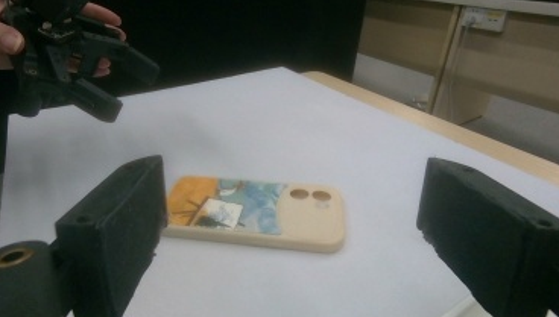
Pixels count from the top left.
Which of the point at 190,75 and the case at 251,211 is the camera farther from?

The point at 190,75.

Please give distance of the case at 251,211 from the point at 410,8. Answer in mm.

1798 millimetres.

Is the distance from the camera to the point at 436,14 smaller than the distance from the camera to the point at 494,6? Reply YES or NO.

NO.

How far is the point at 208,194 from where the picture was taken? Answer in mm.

313 millimetres.

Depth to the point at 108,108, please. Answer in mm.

270 millimetres.

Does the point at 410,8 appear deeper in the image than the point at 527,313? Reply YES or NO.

YES.

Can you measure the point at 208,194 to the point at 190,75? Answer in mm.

957 millimetres.

